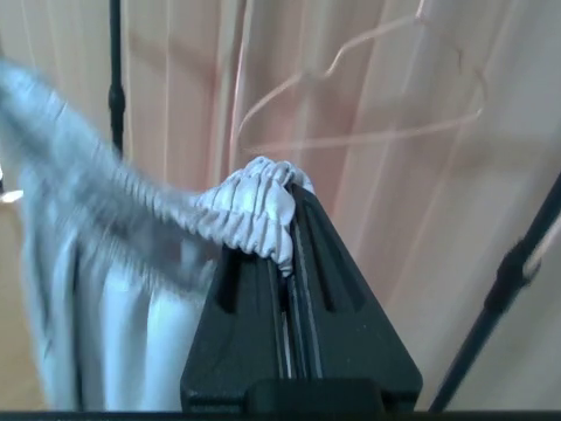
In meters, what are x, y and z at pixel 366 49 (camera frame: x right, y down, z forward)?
(0.156, -0.294, 0.702)

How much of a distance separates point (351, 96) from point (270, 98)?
17.6cm

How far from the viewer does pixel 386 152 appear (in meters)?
0.78

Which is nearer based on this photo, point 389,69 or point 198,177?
point 389,69

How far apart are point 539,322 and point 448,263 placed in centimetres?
22.8

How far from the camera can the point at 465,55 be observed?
2.163ft

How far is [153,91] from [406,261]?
2.330 ft

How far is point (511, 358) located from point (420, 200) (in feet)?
1.46

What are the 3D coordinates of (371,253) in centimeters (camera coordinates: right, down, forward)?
(20.8, 9.9, 89.6)

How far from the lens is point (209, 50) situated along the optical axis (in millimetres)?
820

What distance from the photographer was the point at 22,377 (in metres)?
0.94

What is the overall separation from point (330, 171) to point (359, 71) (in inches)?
8.43

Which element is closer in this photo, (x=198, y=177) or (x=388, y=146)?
(x=388, y=146)

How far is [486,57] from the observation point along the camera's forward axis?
651mm

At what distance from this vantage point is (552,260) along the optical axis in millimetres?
765

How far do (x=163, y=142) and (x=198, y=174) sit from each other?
12.4 cm

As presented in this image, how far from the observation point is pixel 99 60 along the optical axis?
90.3 cm

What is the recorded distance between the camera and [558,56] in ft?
2.02

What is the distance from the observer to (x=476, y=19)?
63.1cm

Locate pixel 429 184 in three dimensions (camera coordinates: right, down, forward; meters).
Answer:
(0.293, -0.052, 0.775)
